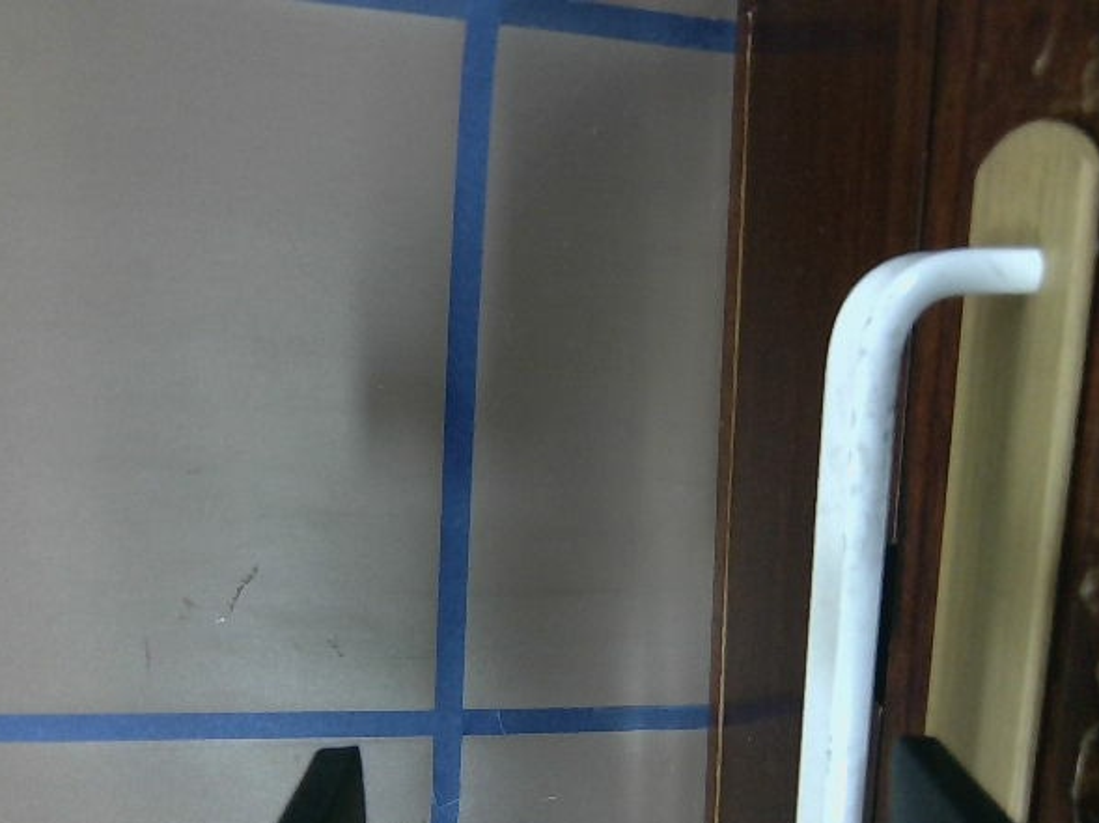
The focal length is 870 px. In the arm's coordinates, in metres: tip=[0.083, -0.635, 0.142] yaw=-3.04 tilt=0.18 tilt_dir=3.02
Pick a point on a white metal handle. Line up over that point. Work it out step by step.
White metal handle: at (877, 316)
Going straight down, the gripper lands at: (519, 552)
Gap right in the image: about 0.041 m
Gap up in the image: about 0.080 m
Image right, in the arm's axes = (cos(yaw), sin(yaw)) = (cos(-3.04), sin(-3.04)) = (-0.995, -0.101)
Image up, in the arm's axes = (-sin(yaw), cos(yaw)) = (0.101, -0.995)
Move = gap right * image right + gap up * image up = 0.041 * (-0.995, -0.101) + 0.080 * (0.101, -0.995) = (-0.033, -0.084) m
Goal = tip + move = (0.083, -0.635) + (-0.033, -0.084) = (0.050, -0.719) m
Distance to move = sqrt((-0.033)^2 + (-0.084)^2) = 0.090 m
Lined up before the move (within 0.02 m)? 0.090 >= 0.02, so no
